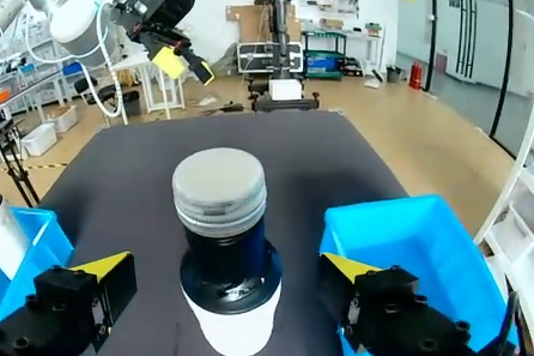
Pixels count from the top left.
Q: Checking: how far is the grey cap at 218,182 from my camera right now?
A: Around 10.2 cm.
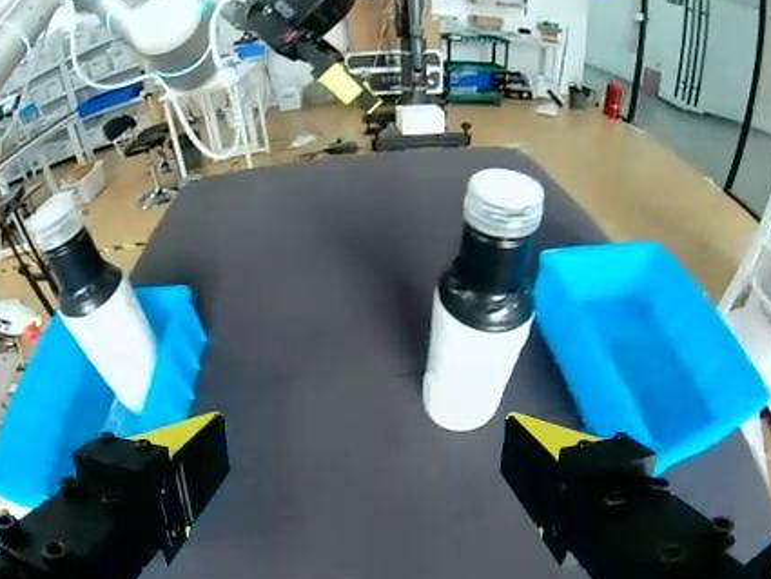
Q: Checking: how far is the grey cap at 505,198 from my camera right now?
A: Around 17.5 cm.
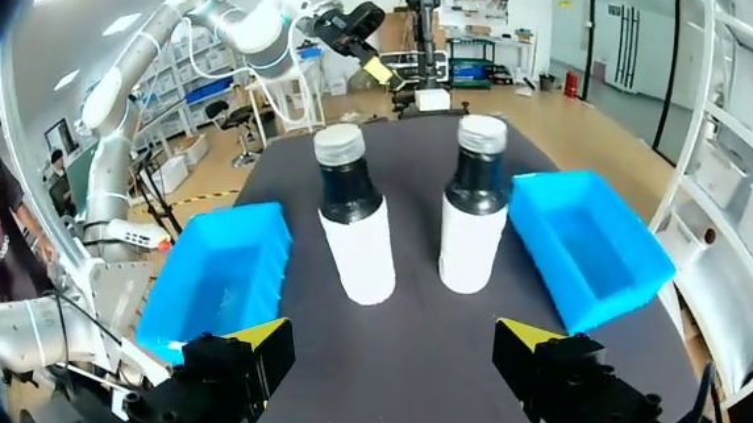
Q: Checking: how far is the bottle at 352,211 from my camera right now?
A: Around 22.9 cm.
